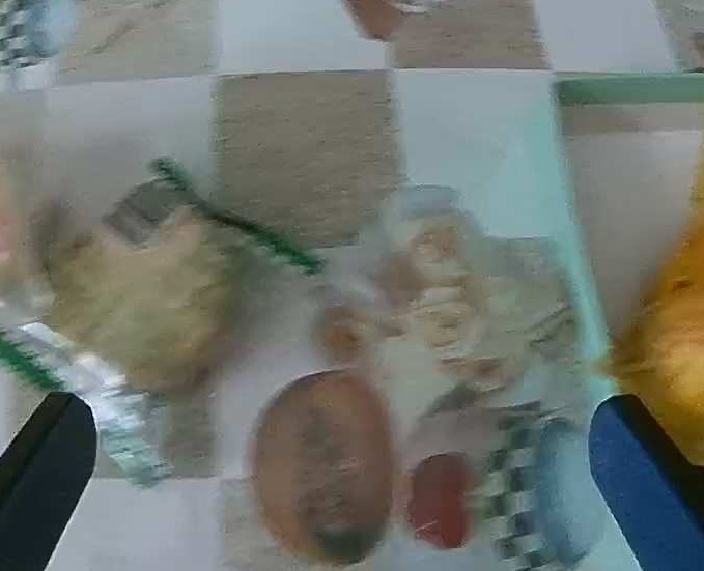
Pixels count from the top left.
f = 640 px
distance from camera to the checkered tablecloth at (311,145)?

approx. 201 mm

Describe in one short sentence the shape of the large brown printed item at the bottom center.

It is an upright oval.

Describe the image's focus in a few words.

Blurry, with motion blur

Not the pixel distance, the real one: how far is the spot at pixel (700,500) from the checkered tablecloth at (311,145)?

approx. 158 mm

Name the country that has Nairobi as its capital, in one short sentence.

Nairobi is the capital of Kenya.

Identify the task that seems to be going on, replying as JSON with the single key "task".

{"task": "picking up items and placing them in a container"}

